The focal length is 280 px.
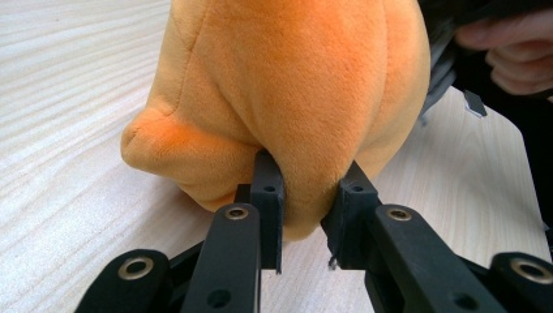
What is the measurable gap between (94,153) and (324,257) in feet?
0.423

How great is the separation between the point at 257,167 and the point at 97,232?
8.3cm

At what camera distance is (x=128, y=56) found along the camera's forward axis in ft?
0.654

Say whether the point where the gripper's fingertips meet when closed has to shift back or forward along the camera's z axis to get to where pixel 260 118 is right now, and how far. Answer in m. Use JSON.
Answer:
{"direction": "back", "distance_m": 0.031}

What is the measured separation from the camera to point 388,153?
12.2 centimetres

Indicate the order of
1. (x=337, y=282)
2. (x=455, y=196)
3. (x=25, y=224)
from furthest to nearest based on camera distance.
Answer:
(x=455, y=196), (x=337, y=282), (x=25, y=224)

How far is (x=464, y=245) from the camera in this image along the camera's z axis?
0.600 ft

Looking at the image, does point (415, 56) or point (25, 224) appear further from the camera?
point (25, 224)

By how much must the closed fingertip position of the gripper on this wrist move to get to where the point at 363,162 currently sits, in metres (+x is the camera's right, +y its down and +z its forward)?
(0.025, -0.005, 0.001)

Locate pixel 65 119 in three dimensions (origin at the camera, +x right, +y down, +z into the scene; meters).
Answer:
(-0.113, -0.020, 0.150)

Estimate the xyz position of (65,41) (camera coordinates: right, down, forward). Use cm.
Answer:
(-14.2, -7.8, 18.9)

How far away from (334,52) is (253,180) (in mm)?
41

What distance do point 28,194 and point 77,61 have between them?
10.0cm

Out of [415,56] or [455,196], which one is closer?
[415,56]

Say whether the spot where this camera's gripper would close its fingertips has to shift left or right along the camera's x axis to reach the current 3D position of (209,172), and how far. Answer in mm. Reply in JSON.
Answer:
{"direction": "left", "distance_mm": 33}

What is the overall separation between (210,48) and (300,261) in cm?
10.5

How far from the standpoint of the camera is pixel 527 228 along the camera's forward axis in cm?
21.5

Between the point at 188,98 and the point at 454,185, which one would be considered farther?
the point at 454,185

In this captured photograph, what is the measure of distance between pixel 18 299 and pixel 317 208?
0.108 metres

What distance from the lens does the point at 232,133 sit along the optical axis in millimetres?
93

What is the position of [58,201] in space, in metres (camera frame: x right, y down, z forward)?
(-0.095, 0.020, 0.123)

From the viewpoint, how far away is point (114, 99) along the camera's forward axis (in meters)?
0.170

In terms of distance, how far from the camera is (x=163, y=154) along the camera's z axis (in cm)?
9.3

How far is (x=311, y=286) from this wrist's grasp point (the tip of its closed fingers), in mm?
58

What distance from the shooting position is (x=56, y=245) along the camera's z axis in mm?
112

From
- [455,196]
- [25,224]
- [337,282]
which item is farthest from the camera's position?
[455,196]

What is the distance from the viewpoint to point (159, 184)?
0.143 meters
